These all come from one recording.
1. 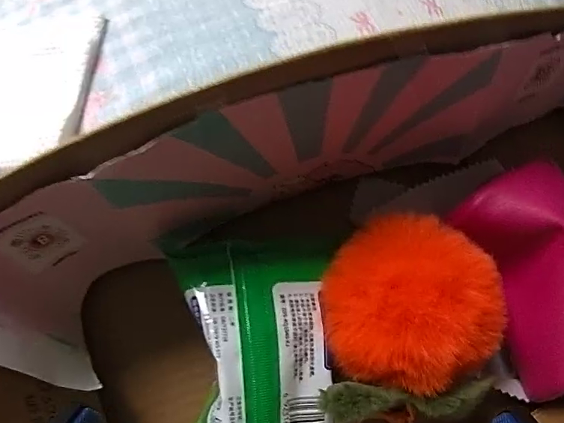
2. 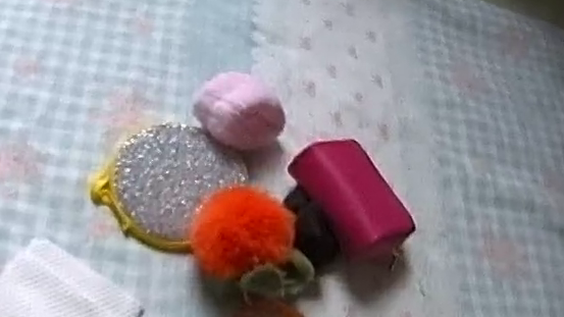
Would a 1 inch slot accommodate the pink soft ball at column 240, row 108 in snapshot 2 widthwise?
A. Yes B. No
B
